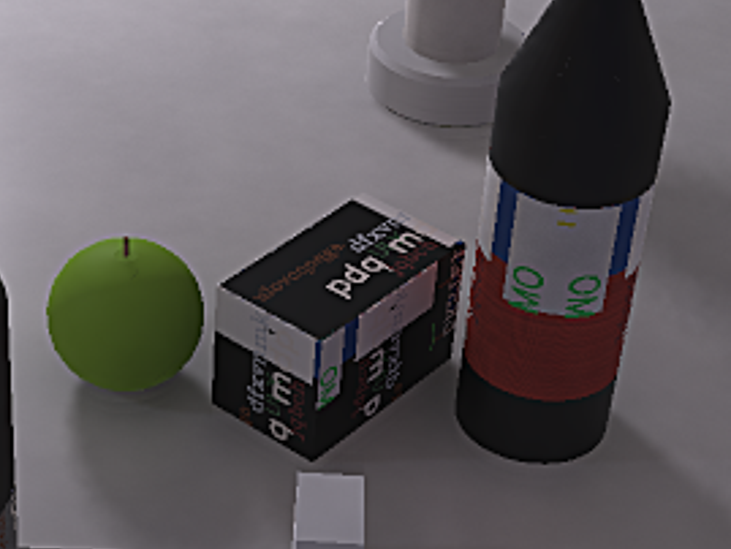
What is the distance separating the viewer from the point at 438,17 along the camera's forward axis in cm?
119.0

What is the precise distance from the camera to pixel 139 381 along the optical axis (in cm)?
95.5

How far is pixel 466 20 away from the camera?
1.189 m

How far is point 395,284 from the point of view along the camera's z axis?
3.111 feet

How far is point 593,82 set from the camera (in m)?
0.849

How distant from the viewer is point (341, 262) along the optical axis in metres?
0.959

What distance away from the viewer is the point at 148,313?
3.079 feet

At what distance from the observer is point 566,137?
2.809ft
